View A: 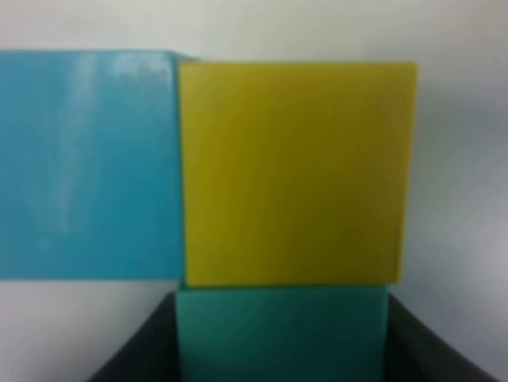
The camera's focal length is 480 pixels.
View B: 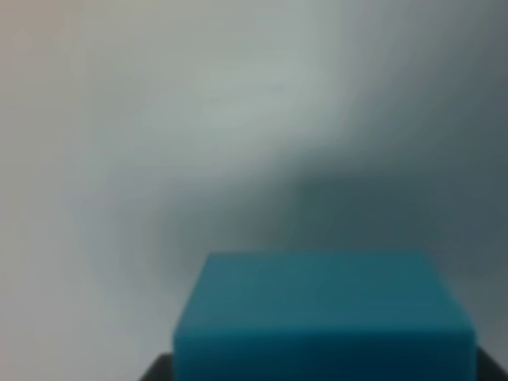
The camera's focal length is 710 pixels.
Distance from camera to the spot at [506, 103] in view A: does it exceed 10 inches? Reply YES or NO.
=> NO
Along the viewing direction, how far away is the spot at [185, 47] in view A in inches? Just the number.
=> 4.5
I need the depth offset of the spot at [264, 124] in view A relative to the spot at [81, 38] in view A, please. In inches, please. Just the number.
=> -1.0
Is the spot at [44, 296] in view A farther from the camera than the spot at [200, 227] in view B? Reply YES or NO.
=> NO
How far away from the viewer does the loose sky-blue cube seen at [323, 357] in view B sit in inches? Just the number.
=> 4.0
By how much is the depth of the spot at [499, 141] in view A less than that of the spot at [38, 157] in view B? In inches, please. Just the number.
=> 2.7
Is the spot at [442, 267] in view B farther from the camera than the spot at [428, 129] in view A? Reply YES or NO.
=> YES
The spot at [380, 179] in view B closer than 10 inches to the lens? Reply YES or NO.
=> YES
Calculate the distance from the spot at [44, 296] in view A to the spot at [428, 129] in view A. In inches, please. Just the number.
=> 4.3
